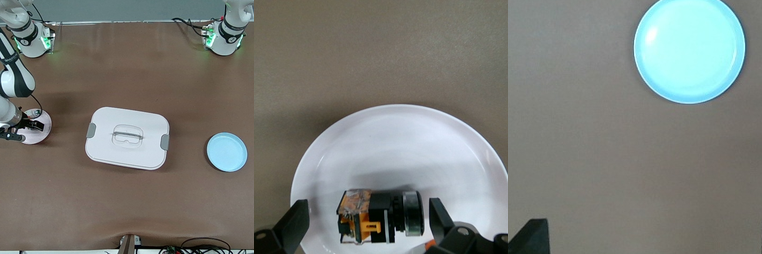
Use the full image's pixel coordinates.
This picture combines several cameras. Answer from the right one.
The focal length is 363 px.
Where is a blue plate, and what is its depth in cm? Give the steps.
Pixel: (689, 48)
Endpoints: (633, 48), (745, 48)
Size in the image = 745 - 633 = 112 px
Actual size ≈ 18.9 cm
Distance = focal length * actual size / size in the image = 363 * 18.9 / 112 = 61.3 cm
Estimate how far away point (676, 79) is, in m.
0.626
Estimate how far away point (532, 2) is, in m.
0.622
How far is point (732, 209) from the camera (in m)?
0.660
